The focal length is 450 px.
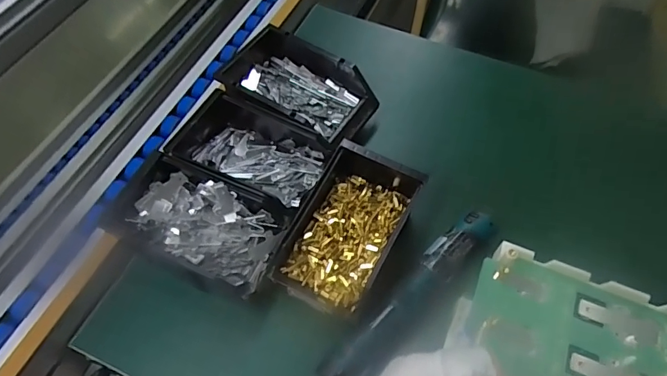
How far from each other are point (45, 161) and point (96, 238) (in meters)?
0.638

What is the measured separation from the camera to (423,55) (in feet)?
2.360

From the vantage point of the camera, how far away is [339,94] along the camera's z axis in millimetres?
604

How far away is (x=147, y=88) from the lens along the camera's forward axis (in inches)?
43.26

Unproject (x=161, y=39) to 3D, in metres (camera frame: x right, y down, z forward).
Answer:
(-0.444, -0.384, 1.150)

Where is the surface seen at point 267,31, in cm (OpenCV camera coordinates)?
(-9.0, -21.1, 60.3)

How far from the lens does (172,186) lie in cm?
49.2

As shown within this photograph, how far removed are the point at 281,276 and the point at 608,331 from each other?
28.8 centimetres

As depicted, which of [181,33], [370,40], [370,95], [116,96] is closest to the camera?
[370,95]

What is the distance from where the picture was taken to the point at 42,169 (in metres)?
0.964

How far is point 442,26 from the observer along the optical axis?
6.713 feet

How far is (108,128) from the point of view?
1.051 m

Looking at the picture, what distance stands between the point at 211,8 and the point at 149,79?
280 mm

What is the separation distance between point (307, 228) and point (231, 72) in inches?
9.38

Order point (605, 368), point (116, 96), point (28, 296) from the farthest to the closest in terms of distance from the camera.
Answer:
point (116, 96)
point (28, 296)
point (605, 368)

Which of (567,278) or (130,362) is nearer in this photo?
(567,278)

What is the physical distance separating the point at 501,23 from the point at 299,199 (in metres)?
1.809

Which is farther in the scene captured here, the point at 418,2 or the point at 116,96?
the point at 418,2

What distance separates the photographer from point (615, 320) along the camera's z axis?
13.11 inches

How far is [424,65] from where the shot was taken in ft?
2.360

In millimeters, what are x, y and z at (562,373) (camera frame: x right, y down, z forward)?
(163, 132, 317)

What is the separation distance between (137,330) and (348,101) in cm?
37.6

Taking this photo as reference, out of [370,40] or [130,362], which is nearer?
[130,362]
